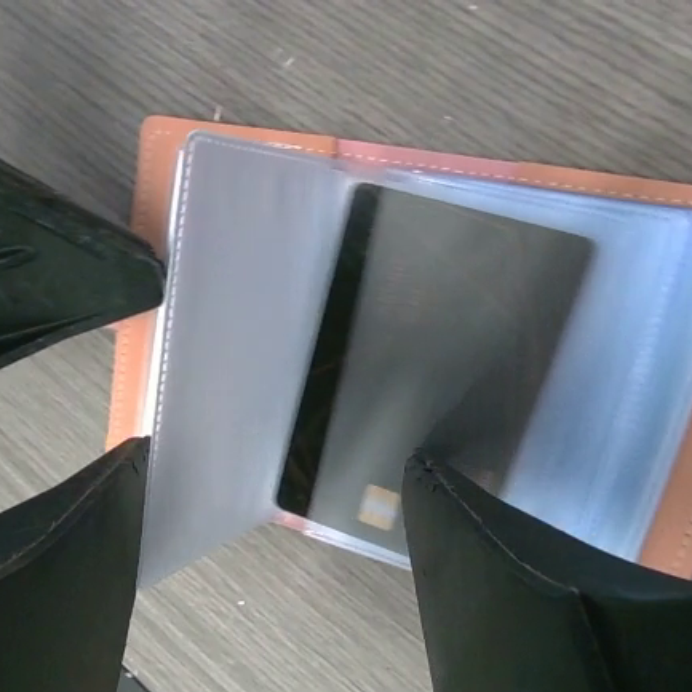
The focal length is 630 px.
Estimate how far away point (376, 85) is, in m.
0.15
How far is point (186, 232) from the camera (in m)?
0.12
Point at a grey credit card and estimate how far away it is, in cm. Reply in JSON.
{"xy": [453, 296], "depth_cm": 14.7}
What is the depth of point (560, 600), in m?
0.06
